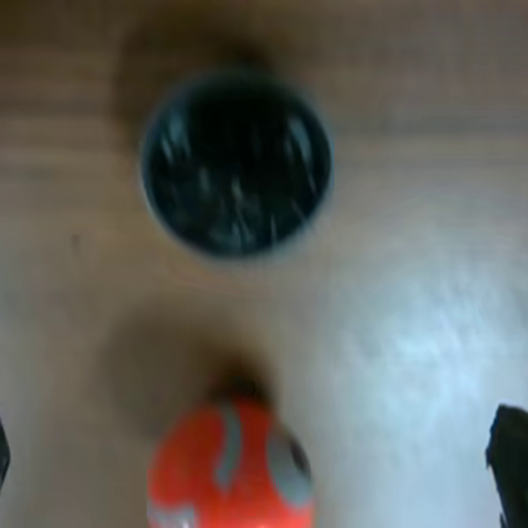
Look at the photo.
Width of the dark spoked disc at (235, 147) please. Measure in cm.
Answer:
It measures about 4.9 cm.
